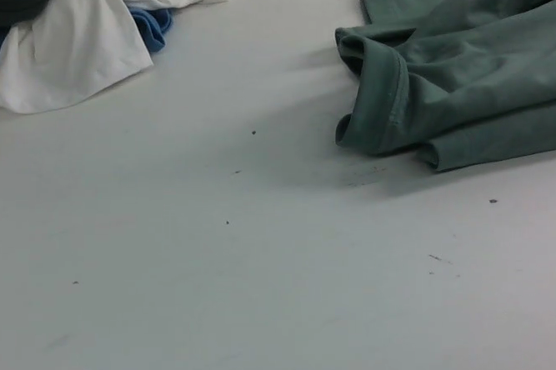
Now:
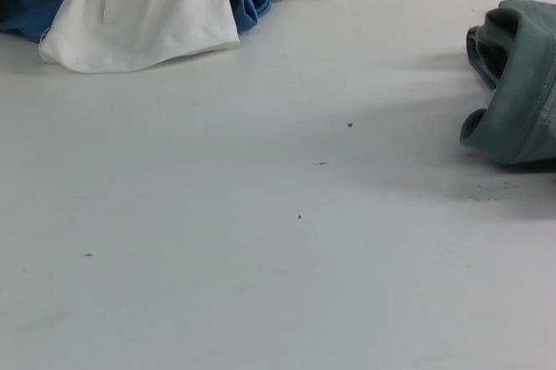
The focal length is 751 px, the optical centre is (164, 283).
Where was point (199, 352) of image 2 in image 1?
[172, 347]
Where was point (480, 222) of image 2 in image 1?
[358, 205]
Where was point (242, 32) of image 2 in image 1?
[153, 53]
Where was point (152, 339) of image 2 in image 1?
[136, 343]
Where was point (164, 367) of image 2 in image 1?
[149, 362]
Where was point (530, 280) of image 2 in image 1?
[396, 248]
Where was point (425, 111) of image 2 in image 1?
[310, 109]
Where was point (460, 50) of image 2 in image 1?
[332, 44]
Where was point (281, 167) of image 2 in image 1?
[206, 181]
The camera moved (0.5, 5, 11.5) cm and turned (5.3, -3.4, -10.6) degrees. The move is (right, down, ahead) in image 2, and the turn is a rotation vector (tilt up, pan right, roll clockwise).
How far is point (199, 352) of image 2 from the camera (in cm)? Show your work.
In image 1: (172, 347)
Lens distortion: small
Without the rotation = (172, 347) rotated by (-5.3, 3.4, 10.6) degrees = (198, 422)
Parallax in y = 422 - 352 = 70 px
Pixels from centre = 422 - 283 = 139 px
Depth = (focal length × move down - pixels from centre × move ahead) / parallax = (751 × 5 - 139 × 11.5) / 70 = (3755 - 1598.5) / 70 = 2156.5 / 70 = 30.8 cm
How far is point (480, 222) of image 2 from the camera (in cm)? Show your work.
In image 1: (358, 205)
Lens distortion: small
Without the rotation = (358, 205) rotated by (-5.3, 3.4, 10.6) degrees = (410, 315)
Parallax in y = 315 - 222 = 93 px
Pixels from centre = 315 - 283 = 32 px
Depth = (focal length × move down - pixels from centre × move ahead) / parallax = (751 × 5 - 32 × 11.5) / 93 = (3755 - 368) / 93 = 3387 / 93 = 36.4 cm
